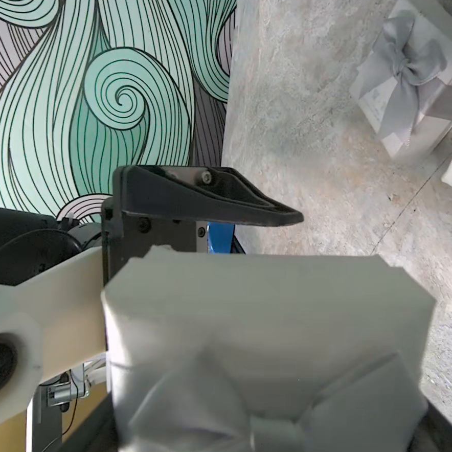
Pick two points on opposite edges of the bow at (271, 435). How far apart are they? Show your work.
True size: about 5.7 cm
Edges: (134, 435), (411, 435)
Apparent size = 411 - 134 = 277 px
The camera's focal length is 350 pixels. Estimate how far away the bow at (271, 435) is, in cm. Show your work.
Depth = focal length * true size / apparent size = 350 * 5.7 / 277 = 7.2 cm
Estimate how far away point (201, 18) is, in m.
0.63
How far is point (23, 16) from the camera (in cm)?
54.3
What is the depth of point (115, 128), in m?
0.66
